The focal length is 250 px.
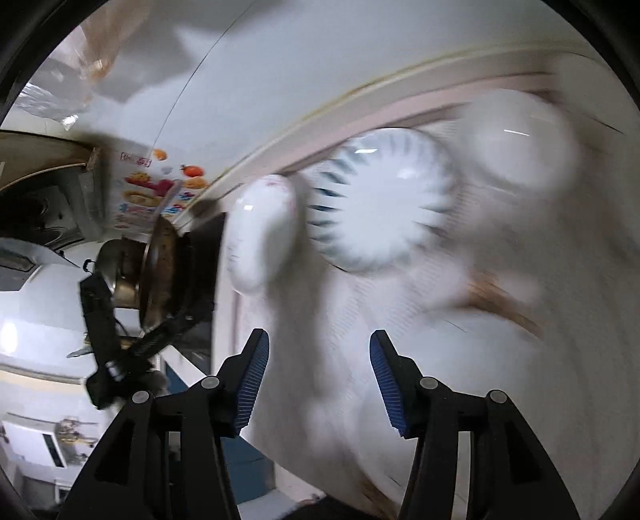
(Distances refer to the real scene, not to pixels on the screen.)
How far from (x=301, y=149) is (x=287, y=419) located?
0.442 meters

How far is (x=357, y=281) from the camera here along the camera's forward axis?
0.929ft

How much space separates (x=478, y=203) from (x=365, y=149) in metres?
0.157

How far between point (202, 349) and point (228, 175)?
0.421 m

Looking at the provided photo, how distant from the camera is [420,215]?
24.1 centimetres

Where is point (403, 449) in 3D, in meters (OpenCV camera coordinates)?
(0.083, 0.173, 0.184)

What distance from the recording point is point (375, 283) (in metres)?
0.267

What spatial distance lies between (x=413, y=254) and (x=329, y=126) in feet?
0.794

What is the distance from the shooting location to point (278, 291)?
14.86 inches

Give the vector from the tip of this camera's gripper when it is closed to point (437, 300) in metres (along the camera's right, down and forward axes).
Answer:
(0.113, -0.009, 0.088)

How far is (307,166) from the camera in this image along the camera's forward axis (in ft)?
1.241

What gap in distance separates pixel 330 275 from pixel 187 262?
383mm

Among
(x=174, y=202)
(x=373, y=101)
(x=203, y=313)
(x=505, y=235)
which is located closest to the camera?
(x=505, y=235)

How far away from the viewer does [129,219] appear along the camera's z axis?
75.9cm

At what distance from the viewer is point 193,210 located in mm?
684

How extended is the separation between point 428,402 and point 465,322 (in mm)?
132

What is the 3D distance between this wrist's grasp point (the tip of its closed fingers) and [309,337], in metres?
0.197

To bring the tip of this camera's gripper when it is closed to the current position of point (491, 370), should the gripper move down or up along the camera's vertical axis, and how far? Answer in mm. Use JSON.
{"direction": "down", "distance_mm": 44}

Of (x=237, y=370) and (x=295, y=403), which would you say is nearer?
(x=237, y=370)

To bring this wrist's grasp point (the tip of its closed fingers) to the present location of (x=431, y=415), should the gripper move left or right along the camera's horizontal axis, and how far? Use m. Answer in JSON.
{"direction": "right", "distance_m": 0.032}

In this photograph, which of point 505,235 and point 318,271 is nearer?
point 505,235

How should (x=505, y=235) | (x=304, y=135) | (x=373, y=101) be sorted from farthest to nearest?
(x=304, y=135)
(x=373, y=101)
(x=505, y=235)

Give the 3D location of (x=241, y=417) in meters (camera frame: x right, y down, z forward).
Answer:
(-0.026, 0.049, 0.071)

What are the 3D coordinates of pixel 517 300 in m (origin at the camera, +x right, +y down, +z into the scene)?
(0.174, 0.025, 0.163)

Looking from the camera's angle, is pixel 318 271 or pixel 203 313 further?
pixel 203 313

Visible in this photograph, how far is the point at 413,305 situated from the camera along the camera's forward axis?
0.233 metres

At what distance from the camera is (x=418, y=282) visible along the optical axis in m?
0.233
